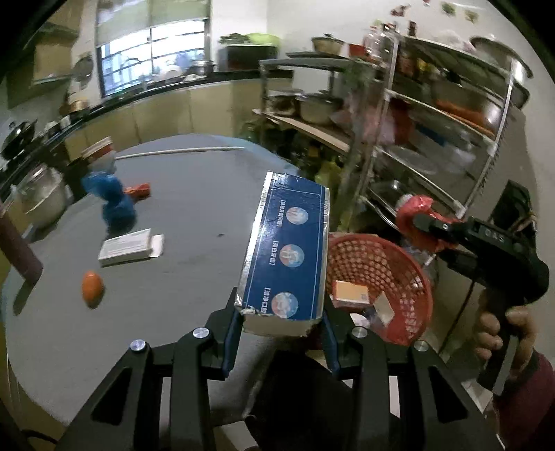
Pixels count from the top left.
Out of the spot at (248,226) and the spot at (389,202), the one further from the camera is the spot at (389,202).
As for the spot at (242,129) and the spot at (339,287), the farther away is the spot at (242,129).
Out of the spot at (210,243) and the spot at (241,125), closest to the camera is the spot at (210,243).
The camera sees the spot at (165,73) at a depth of one hundred eight centimetres.
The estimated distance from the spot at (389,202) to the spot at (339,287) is forty-four centimetres.
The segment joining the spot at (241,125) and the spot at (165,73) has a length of eighty-one centimetres.
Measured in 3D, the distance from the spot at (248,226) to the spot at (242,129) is one hundred fifty-five centimetres.
